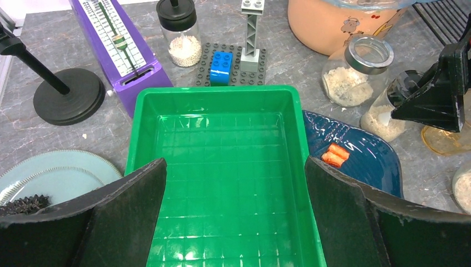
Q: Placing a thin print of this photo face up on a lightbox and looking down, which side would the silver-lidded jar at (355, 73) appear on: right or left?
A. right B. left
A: A
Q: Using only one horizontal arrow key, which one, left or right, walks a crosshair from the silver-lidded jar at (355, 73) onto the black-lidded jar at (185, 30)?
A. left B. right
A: A
